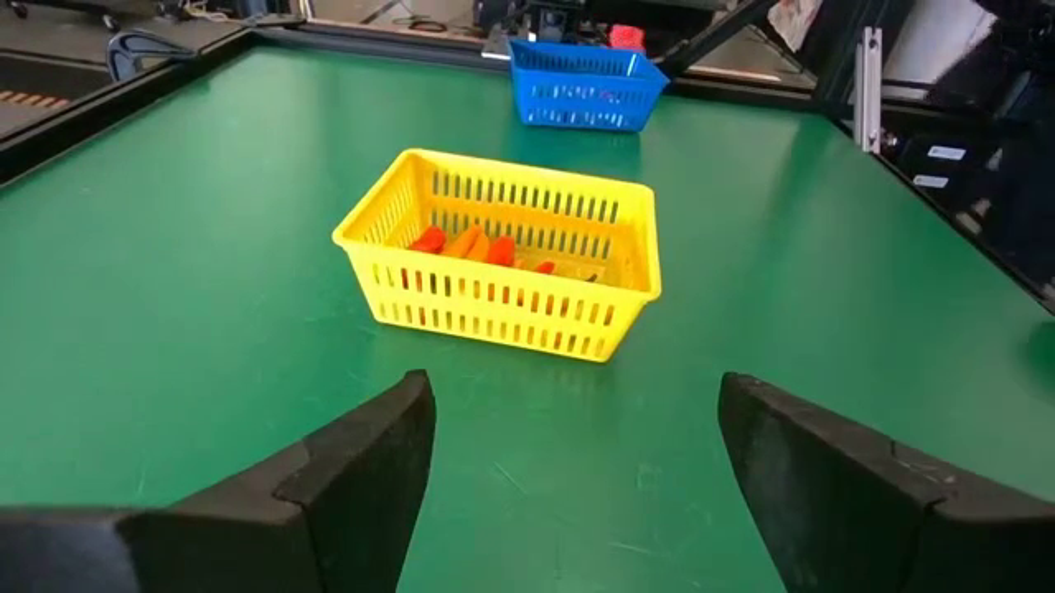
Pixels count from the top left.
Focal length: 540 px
the depth at the yellow basket seen at x=497, y=305? No need to be exact.
about 0.26 m

Looking at the yellow basket seen at x=497, y=305, how wide is it? No need to be exact.
about 0.15 m

